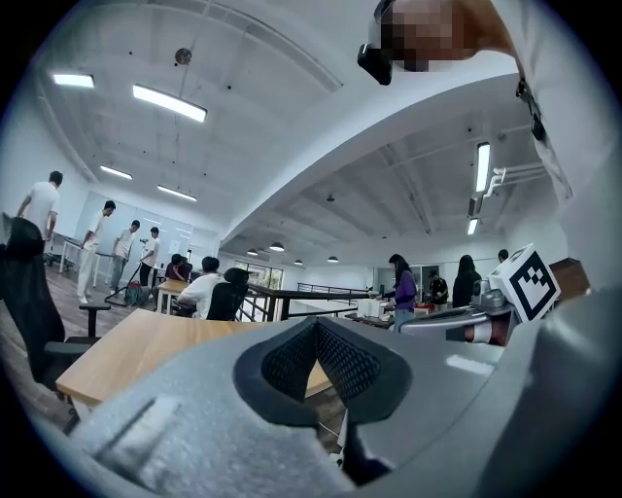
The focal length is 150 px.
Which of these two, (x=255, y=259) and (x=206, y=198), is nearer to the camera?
(x=206, y=198)

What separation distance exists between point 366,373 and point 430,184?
13.497 feet

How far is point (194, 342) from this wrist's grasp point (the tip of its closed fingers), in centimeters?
76.9

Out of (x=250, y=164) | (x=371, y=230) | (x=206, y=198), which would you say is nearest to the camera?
(x=250, y=164)

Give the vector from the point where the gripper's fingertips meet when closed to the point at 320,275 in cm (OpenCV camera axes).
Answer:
(37.6, 138.5, 675.8)

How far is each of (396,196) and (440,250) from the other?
3.394 metres

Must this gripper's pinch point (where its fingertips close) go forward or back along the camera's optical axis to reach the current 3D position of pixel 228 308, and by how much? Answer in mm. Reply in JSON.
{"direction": "forward", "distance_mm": 1110}

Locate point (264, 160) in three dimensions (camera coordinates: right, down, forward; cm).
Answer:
(-107.2, -192.0, 298.6)

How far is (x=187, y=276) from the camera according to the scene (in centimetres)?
237.0

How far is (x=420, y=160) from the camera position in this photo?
88.27 inches

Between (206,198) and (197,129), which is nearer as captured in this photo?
(197,129)

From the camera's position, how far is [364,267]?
6.427 m

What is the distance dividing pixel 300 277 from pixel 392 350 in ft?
23.417

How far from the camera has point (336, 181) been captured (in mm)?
3487

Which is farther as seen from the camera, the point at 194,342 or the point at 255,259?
the point at 255,259

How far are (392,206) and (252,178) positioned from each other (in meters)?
4.129

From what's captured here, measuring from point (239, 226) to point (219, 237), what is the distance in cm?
232.2

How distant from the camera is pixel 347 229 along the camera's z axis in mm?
6025

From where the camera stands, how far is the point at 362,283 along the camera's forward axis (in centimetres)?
623.5

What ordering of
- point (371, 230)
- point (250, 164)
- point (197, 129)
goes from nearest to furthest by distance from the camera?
point (197, 129), point (250, 164), point (371, 230)

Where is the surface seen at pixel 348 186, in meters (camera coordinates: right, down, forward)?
(0.937, -1.533, 3.591)

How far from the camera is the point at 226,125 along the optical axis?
82.00 inches

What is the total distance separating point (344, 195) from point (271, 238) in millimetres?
4269

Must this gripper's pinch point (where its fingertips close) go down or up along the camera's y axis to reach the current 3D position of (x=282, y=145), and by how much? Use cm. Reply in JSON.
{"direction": "up", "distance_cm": 203.3}

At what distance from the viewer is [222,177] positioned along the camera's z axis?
11.781 ft

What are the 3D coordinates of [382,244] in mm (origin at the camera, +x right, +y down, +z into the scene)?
(3148, -38, 6215)

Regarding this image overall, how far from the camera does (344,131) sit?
3.368ft
